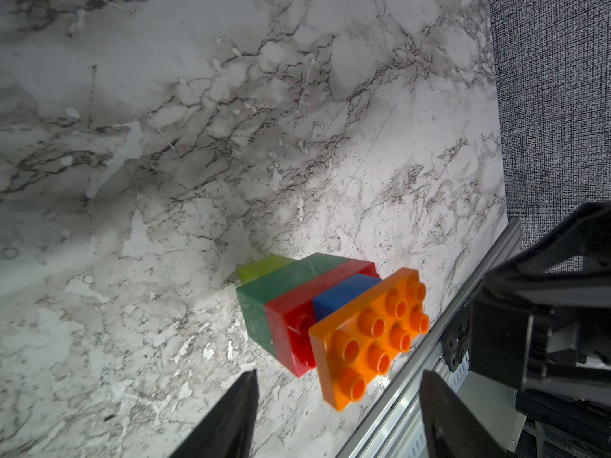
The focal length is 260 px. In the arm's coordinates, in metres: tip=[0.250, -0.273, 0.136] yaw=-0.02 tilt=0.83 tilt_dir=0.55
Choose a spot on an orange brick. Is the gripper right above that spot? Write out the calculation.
Orange brick: pixel (371, 340)
Going straight down, the gripper lands at: (321, 373)
Error right in the image ≈ 0.022 m
Error up in the image ≈ 0.007 m
Image right, in the arm's axes = (cos(yaw), sin(yaw)) = (cos(-0.02), sin(-0.02)) = (1.000, -0.020)
Image up, in the arm's axes = (-sin(yaw), cos(yaw)) = (0.020, 1.000)
Move = error right × image right + error up × image up = 0.022 × (1.000, -0.020) + 0.007 × (0.020, 1.000) = (0.022, 0.007) m
New position = tip + move = (0.250, -0.273) + (0.022, 0.007) = (0.272, -0.266) m
Length of the move = √(0.022² + 0.007²) = 0.023 m
Lined up (within 0.02 m)? 0.023 ≥ 0.02, so no
